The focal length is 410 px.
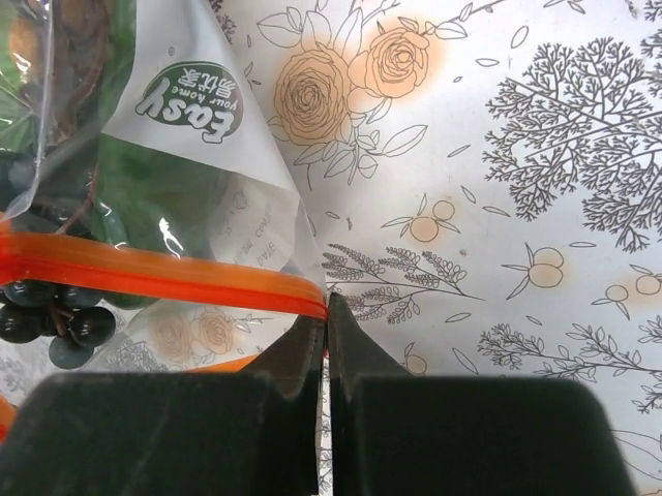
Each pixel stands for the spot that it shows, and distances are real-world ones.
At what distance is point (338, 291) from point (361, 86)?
9.1 centimetres

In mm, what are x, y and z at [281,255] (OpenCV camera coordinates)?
(-23, 1, 189)

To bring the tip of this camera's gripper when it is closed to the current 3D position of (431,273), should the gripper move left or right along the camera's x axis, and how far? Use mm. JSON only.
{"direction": "right", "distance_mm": 43}

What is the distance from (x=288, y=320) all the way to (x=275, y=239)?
47mm

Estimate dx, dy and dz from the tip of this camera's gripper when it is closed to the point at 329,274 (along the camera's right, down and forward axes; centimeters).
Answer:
(0.0, -0.9, 4.2)

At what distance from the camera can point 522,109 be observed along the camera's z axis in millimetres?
141

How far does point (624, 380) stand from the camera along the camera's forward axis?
0.140 metres

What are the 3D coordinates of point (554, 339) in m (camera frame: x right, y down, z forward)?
(0.082, 0.032, 0.149)

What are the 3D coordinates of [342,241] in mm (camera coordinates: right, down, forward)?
(5, -5, 185)

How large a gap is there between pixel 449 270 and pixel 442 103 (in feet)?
0.212

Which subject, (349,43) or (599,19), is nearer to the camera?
(599,19)

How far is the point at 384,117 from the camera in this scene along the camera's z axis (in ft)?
0.544

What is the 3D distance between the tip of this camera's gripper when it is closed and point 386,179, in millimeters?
59

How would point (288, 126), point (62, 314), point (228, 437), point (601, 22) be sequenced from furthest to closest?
point (288, 126), point (62, 314), point (601, 22), point (228, 437)

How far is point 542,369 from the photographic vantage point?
15.3 cm

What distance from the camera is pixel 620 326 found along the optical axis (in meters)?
0.138

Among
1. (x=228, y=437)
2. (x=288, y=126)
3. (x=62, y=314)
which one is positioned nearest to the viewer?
(x=228, y=437)

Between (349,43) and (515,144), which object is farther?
(349,43)

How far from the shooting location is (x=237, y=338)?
0.229m

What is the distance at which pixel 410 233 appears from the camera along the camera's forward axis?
169 millimetres

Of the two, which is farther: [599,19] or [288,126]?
[288,126]

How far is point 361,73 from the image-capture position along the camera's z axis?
16.7cm

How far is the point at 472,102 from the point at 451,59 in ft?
0.059

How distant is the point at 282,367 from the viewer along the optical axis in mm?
82

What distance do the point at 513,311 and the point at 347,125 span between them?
101mm

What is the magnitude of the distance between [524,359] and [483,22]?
0.409 feet

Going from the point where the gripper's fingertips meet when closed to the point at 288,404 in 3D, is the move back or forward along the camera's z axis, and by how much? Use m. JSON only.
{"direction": "back", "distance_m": 0.107}
